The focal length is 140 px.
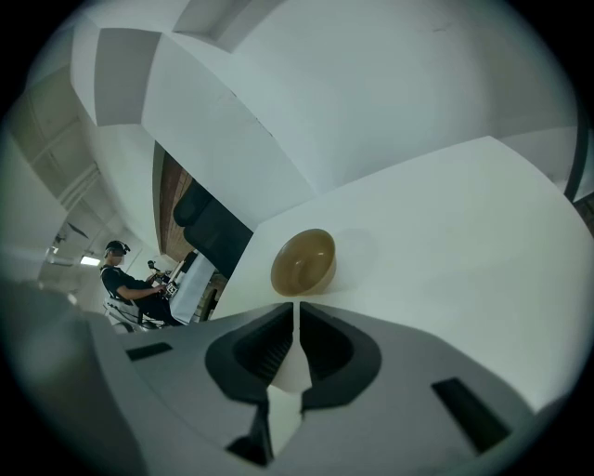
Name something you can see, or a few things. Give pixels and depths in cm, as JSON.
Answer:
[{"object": "bowl", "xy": [303, 263], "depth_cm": 24.9}]

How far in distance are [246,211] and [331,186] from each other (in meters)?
0.365

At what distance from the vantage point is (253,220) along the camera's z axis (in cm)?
60.8

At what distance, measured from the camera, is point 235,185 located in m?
0.473

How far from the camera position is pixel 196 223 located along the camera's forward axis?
0.775 meters

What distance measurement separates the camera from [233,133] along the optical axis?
0.318m

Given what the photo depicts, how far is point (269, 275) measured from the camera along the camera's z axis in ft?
1.034

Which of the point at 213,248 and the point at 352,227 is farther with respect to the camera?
the point at 213,248

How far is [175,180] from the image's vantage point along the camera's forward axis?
0.824 meters

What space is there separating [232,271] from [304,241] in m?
0.842

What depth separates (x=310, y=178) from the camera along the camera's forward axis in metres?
0.385

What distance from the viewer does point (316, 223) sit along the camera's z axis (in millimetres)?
332

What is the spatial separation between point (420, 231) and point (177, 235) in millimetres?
2478

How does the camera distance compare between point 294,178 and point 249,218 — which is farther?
point 249,218

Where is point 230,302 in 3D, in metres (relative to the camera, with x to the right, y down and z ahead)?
(-0.175, 0.185, 0.342)

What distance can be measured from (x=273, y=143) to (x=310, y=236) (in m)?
0.265

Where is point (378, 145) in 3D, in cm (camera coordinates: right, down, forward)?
(28.2, -30.1, 38.4)

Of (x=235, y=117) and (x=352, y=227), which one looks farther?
(x=235, y=117)
